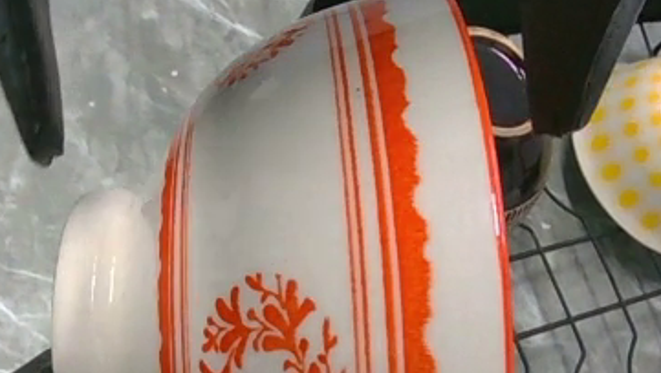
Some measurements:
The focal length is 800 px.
Which is nearer in depth, the spot at pixel (13, 46) or the spot at pixel (535, 90)?
(A) the spot at pixel (535, 90) (B) the spot at pixel (13, 46)
(B)

For the spot at pixel (561, 330) and the spot at pixel (489, 353), how much farther from the camera is the first?
(A) 1471 millimetres (B) 688 millimetres (C) 322 millimetres (D) 150 millimetres
(C)

Could you estimate how far the spot at pixel (130, 238) is from the camera?
(A) 173 millimetres (B) 264 millimetres (C) 113 millimetres
(C)

Is the spot at pixel (334, 99) less than 300 millimetres out from the lens?
(A) No (B) Yes
(B)

Need depth of the spot at pixel (229, 143) from the camera.
(A) 57 millimetres (B) 30 millimetres (C) 16 millimetres (D) 105 millimetres
(D)

The spot at pixel (130, 238) from the spot at pixel (535, 90), distance?
(A) 125 millimetres (B) 78 millimetres
(B)

